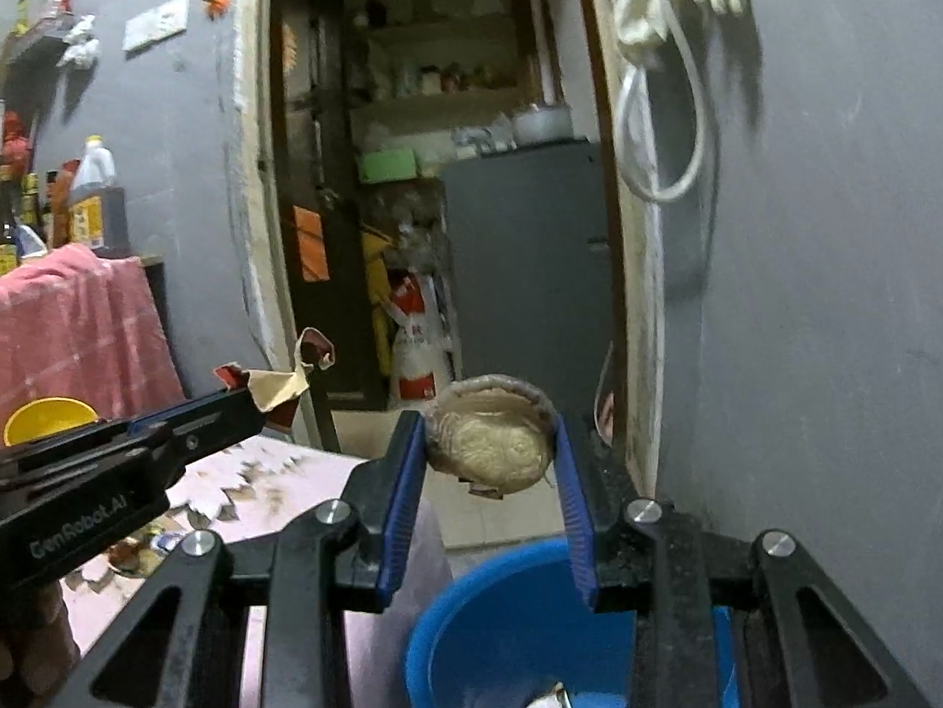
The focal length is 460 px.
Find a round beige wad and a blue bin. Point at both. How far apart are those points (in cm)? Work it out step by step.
Round beige wad: at (494, 438), depth ≈ 11.2 cm
Blue bin: at (464, 627), depth ≈ 33.6 cm
Offset across the image ≈ 25.2 cm
Depth offset = 33.6 − 11.2 = 22.4 cm
Straight-line distance = √(offset across the image² + depth offset²) = √(25.2² + 22.4²) = 33.7 cm
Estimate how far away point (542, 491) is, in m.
1.124
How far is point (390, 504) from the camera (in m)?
0.082
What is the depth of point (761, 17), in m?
0.460
